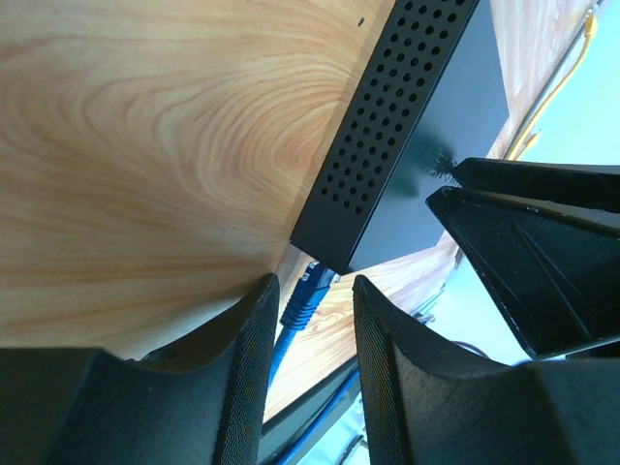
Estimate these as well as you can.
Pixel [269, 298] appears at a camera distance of 126 millimetres.
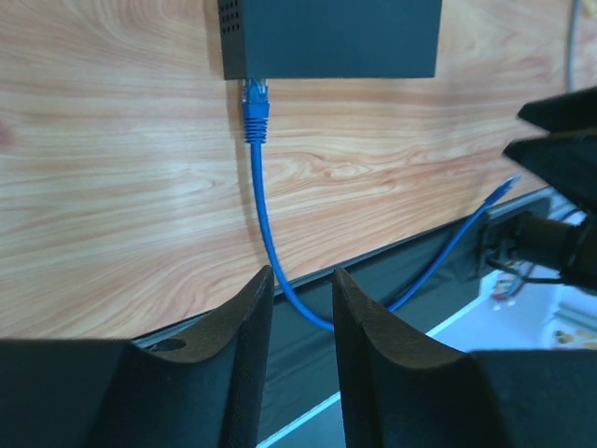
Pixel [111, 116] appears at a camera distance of 168 millimetres.
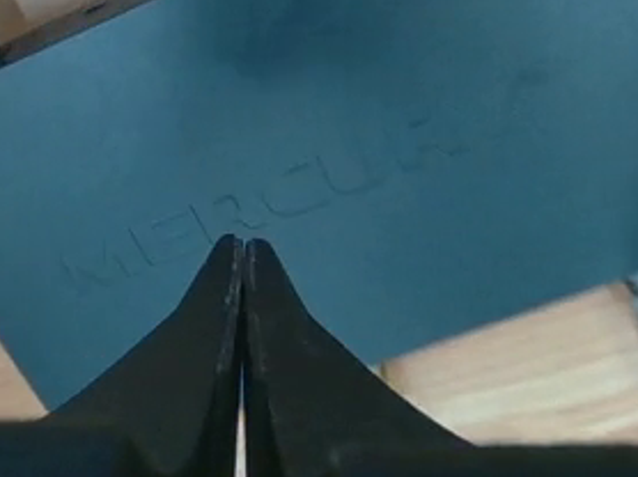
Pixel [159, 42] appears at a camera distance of 171 millimetres.
